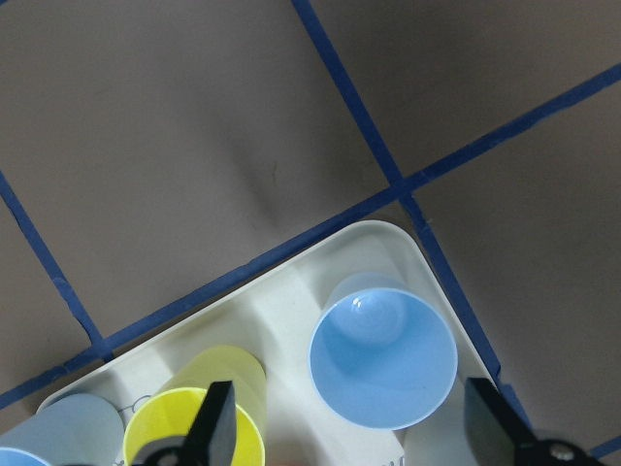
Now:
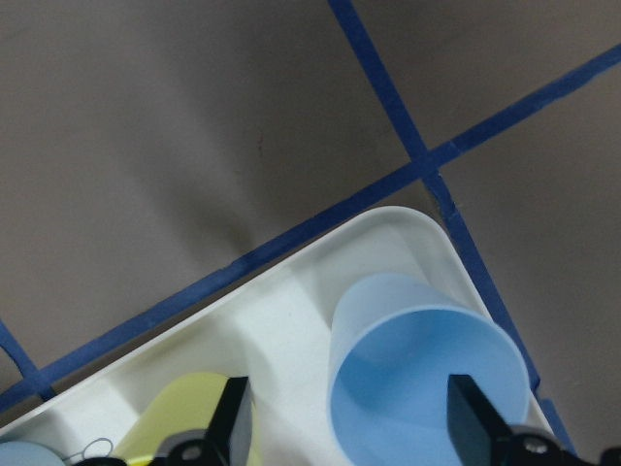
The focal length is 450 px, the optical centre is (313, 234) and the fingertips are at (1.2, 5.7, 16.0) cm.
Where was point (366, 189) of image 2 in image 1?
[354, 207]
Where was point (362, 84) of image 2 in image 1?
[351, 127]
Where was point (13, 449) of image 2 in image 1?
[80, 399]
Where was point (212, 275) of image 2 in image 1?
[236, 270]
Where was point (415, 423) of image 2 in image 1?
[386, 387]
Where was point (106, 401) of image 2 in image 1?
[151, 365]
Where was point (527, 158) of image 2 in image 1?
[483, 185]
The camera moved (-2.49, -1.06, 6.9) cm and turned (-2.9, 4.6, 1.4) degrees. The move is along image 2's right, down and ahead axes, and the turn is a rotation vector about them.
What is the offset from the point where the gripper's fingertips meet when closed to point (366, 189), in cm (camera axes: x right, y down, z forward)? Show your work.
Match in image 1: (354, 207)
Lens distortion: small
Corrected for the turn = (354, 207) rotated by (2.9, -4.6, -1.4) degrees = (317, 184)
Shift in x = 317 - 366 = -49 px
Pixels from centre = 317 - 313 = 4 px
Depth = (focal length · move right - pixels from centre · move ahead) / shift = (450 · (-2.49) - 4 · 6.9) / (-49) = (-1120.5 - 27.6) / (-49) = -1148.1 / (-49) = 23.4 cm
Right of the camera = (x - centre x) · depth / focal length = (366 - 313) · 23.4 / 450 = 2.8 cm
Down from the camera = (y - centre y) · depth / focal length = (189 - 234) · 23.4 / 450 = -2.3 cm
From the fingertips = (right, down, depth) - fingertips = (2.8, -2.3, 23.4) - (1.2, 5.7, 16.0) = (1.6, -8.0, 7.4) cm
Is that point where the fingertips would close? no
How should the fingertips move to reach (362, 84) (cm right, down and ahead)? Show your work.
Match in image 1: (351, 127)
Lens distortion: small
Corrected for the turn = (351, 127) rotated by (2.9, -4.6, -1.4) degrees = (312, 103)
Shift in x = 312 - 362 = -50 px
Pixels from centre = 312 - 313 = -1 px
Depth = (focal length · move right - pixels from centre · move ahead) / shift = (450 · (-2.49) - (-1) · 6.9) / (-50) = (-1120.5 - (-6.9)) / (-50) = -1113.6 / (-50) = 22.3 cm
Right of the camera = (x - centre x) · depth / focal length = (362 - 313) · 22.3 / 450 = 2.4 cm
Down from the camera = (y - centre y) · depth / focal length = (84 - 234) · 22.3 / 450 = -7.4 cm
From the fingertips = (right, down, depth) - fingertips = (2.4, -7.4, 22.3) - (1.2, 5.7, 16.0) = (1.2, -13.1, 6.3) cm
Is that point where the fingertips would close? no
